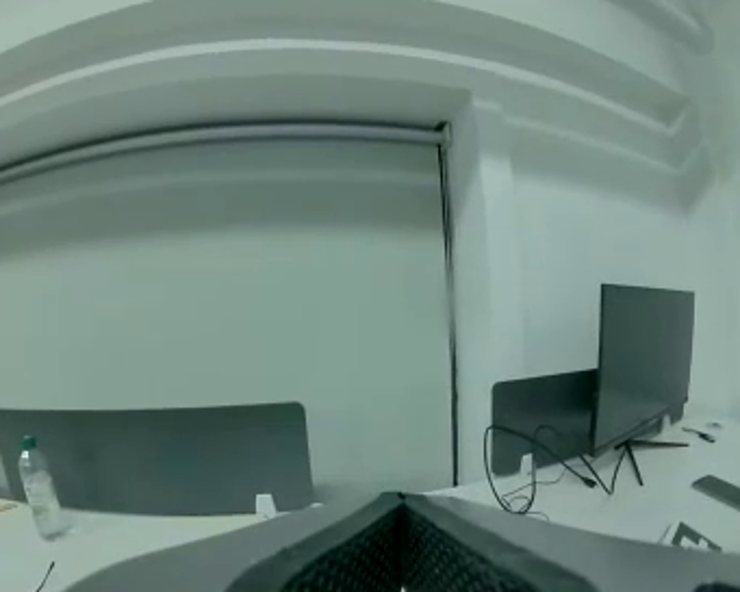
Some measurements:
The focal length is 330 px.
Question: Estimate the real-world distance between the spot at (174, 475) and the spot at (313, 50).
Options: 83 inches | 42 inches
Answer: 42 inches

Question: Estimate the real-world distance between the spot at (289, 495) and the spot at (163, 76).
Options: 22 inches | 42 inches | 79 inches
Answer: 42 inches

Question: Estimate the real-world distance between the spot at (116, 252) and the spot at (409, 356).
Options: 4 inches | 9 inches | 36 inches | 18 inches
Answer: 36 inches

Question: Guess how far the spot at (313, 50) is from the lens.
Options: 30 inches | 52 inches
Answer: 30 inches

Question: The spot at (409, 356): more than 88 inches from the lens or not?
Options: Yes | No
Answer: No

